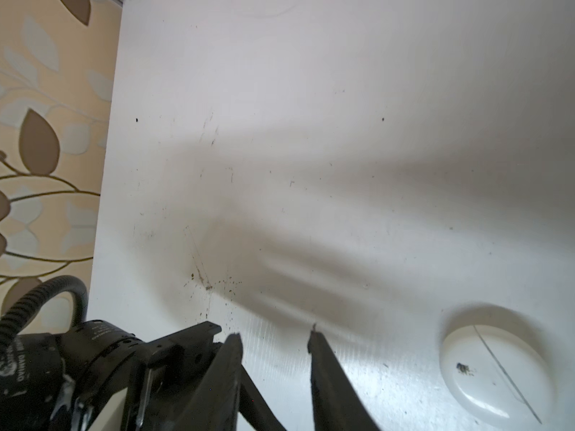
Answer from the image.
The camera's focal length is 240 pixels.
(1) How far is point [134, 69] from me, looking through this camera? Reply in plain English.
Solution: Roughly 414 mm.
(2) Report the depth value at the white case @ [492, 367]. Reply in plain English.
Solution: Maybe 141 mm.
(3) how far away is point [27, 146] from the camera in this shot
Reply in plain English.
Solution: It's about 415 mm away.
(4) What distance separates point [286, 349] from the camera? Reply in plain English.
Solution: Its depth is about 233 mm.
